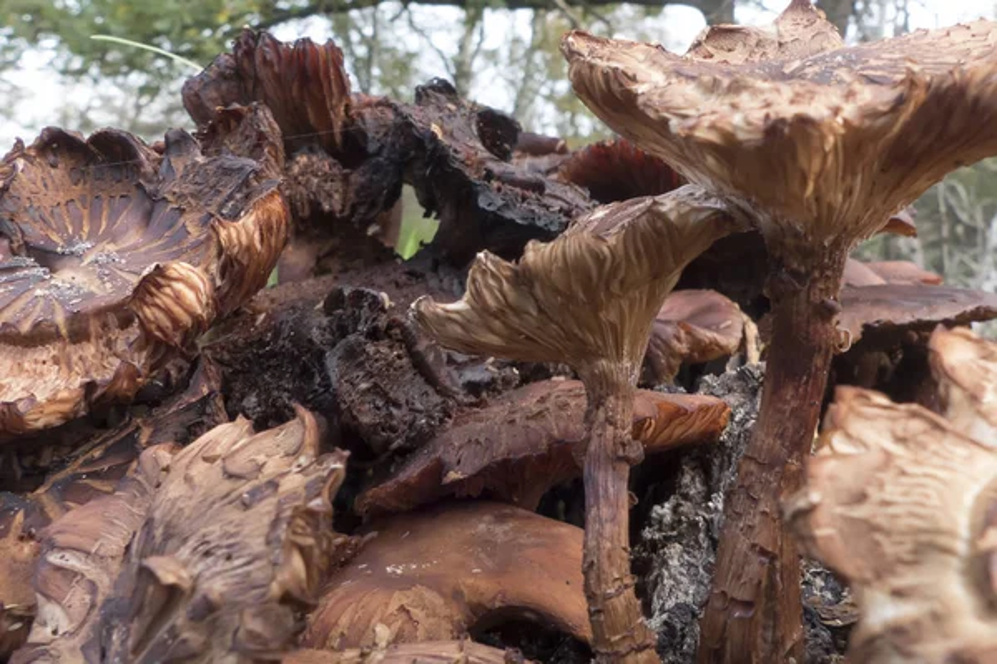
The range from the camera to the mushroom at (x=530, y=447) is 20.2 centimetres.
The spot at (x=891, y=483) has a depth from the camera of 13.7 centimetres.
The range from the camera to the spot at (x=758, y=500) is 17.6 centimetres.
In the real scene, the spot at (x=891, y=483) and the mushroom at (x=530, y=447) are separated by 7.7 centimetres, point to point.
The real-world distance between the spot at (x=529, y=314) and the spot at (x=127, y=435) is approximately 8.4 centimetres.
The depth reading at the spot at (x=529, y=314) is 18.1 centimetres.
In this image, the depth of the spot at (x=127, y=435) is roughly 21.1 centimetres.
